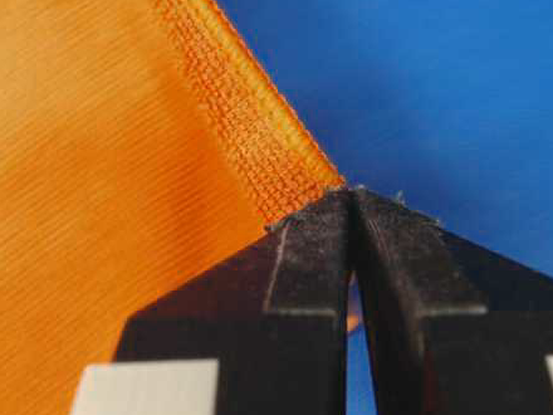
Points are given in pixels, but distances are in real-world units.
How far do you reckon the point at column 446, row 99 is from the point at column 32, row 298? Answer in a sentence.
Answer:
The 3D distance between the point at column 446, row 99 and the point at column 32, row 298 comes to 0.114m.
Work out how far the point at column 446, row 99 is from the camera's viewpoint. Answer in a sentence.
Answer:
The point at column 446, row 99 has a depth from the camera of 0.210m.
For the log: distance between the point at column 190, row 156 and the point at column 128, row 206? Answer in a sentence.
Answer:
In the real scene, the point at column 190, row 156 and the point at column 128, row 206 are separated by 0.019m, point to point.
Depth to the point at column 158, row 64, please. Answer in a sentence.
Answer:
Seen from the camera, the point at column 158, row 64 lies at a depth of 0.207m.
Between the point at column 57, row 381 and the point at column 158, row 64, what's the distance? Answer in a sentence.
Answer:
The distance from the point at column 57, row 381 to the point at column 158, row 64 is 0.081m.
